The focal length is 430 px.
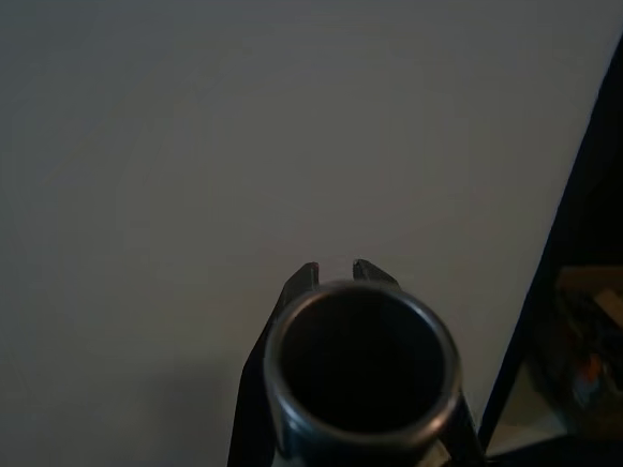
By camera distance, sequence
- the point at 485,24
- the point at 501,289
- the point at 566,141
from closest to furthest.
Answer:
the point at 485,24 → the point at 566,141 → the point at 501,289

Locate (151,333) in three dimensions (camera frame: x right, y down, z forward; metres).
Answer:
(-0.145, 0.091, 0.385)

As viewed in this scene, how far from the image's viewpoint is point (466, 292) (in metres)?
0.457

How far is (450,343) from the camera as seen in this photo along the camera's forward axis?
6.3 cm

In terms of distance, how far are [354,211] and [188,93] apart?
15.8 cm

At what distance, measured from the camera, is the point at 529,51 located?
0.298 metres

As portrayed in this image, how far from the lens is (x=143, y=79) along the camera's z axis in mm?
255

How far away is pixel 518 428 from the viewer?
0.807 m

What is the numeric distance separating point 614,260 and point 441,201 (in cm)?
67.5

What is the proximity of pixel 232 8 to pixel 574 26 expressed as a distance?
0.758 feet

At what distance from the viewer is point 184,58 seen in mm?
253

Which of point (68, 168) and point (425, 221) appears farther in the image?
point (425, 221)

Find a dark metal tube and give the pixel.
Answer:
[362, 366]

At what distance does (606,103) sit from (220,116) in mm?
295

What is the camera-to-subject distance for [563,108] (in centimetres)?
33.4

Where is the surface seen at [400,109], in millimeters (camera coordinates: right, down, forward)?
(63, -88, 305)

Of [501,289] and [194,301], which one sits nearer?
[194,301]

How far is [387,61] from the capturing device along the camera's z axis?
0.281 meters
